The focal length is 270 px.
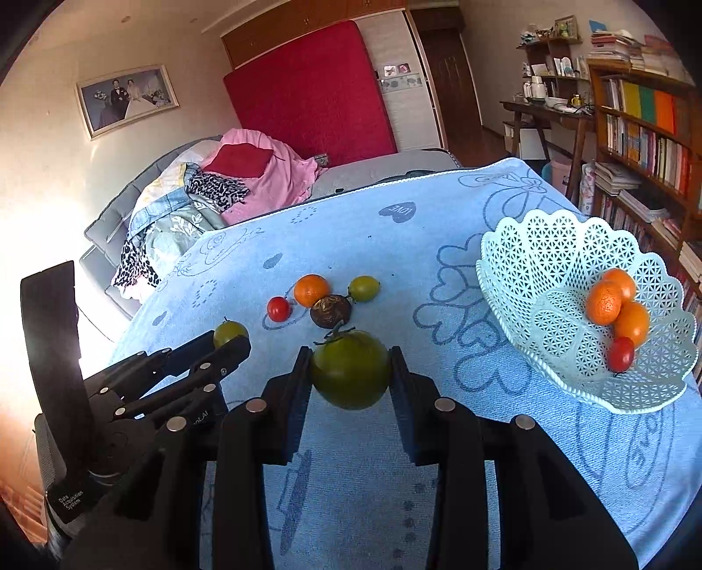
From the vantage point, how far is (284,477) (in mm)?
164

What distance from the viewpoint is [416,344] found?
0.224m

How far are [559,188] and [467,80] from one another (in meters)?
3.854

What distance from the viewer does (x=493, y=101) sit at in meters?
3.013

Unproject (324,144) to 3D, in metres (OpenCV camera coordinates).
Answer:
(-0.263, -1.653, 2.798)

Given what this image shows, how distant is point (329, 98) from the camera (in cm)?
245.7

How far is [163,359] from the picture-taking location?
158mm

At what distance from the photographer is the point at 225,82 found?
8.025 ft

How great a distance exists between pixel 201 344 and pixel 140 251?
1.245 m

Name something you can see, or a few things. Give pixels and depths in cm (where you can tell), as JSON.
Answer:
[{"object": "red tomato", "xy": [621, 354]}, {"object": "pale lattice basket", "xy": [549, 263], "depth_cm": 21.2}, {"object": "larger green tomato", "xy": [351, 375], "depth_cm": 10.1}]

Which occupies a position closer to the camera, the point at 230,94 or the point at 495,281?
the point at 495,281

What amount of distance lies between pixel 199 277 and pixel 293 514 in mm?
435

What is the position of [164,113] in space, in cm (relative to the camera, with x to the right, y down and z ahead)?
(-172.3, -163.6, 169.4)

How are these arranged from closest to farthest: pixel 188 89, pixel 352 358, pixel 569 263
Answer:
pixel 352 358 → pixel 569 263 → pixel 188 89

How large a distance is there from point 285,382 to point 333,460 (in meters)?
0.118

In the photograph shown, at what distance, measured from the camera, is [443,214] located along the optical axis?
14.40 inches

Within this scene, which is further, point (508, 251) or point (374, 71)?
point (374, 71)

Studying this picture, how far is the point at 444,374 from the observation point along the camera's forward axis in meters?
0.192
